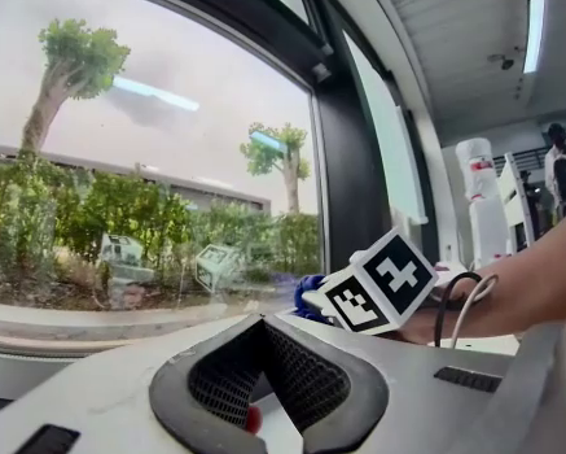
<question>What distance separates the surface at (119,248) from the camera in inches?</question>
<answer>about 7.1 inches</answer>
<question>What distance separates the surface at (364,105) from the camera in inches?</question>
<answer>about 16.3 inches</answer>
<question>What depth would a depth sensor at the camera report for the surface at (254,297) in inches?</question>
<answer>about 12.8 inches</answer>
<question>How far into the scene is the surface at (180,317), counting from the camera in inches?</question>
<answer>about 9.1 inches</answer>
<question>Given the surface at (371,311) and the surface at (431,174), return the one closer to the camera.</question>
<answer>the surface at (371,311)</answer>
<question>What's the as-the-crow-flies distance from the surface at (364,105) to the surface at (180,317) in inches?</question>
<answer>about 22.2 inches</answer>
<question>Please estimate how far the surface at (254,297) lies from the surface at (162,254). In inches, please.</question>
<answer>about 6.7 inches</answer>
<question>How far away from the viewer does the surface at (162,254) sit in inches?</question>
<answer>about 8.6 inches</answer>
